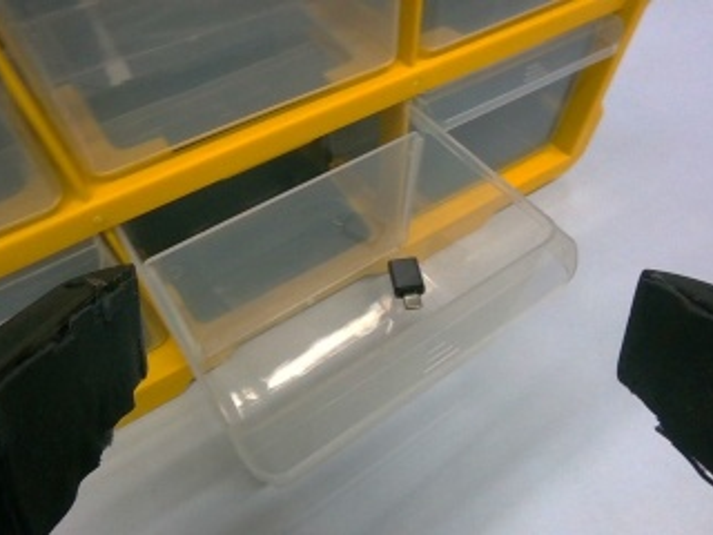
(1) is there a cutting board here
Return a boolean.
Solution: false
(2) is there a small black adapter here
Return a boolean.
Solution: true
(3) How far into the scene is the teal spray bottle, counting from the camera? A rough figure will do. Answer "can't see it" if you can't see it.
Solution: can't see it
